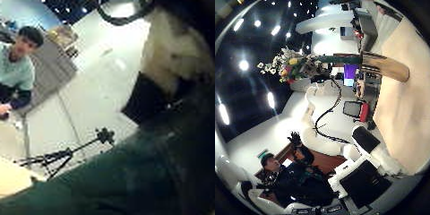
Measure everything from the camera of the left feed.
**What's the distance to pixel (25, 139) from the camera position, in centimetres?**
Estimated at 188.2 cm.

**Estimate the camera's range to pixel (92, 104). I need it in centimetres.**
Roughly 196.4 cm.

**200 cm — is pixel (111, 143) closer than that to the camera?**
Yes

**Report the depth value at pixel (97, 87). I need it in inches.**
I'd say 83.7 in.

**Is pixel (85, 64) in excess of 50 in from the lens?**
Yes

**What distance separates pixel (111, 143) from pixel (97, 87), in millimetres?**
Around 1119 mm.

